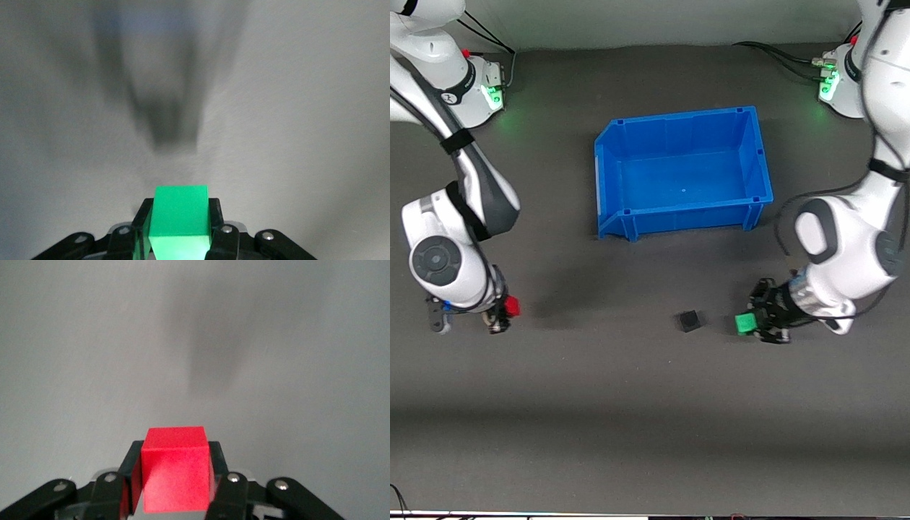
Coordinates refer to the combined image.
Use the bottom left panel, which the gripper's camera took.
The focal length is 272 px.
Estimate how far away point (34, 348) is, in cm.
23.7
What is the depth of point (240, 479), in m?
0.115
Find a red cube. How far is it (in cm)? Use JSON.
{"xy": [174, 469], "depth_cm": 14.1}
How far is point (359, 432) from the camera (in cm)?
26.2
